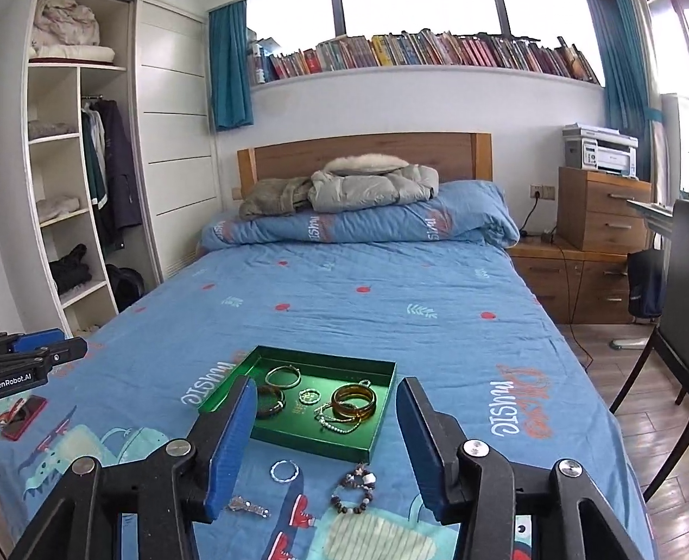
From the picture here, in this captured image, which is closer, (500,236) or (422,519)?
(422,519)

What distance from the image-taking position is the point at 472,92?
5.426 feet

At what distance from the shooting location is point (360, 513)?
0.35 metres

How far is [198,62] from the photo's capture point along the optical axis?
1.81 m

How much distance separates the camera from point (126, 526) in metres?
0.30

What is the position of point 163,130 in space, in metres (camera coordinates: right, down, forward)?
(-1.036, -0.890, 1.604)

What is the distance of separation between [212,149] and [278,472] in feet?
7.26

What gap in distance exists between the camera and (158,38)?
1385 millimetres

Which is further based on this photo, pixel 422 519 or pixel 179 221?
pixel 179 221

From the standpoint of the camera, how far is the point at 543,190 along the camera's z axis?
1.76m

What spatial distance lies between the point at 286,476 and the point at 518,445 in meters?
0.35

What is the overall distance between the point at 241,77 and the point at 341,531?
7.618ft

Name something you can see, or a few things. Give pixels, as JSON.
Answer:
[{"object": "thin ring", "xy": [285, 470]}, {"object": "beaded bracelet", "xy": [355, 492]}]

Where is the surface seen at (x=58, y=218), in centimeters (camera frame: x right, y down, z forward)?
(-126.3, -29.7, 106.6)

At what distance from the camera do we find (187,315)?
3.076 ft

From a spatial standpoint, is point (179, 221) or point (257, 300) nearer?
point (257, 300)

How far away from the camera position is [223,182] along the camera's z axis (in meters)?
2.20

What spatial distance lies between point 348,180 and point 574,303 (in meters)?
1.40
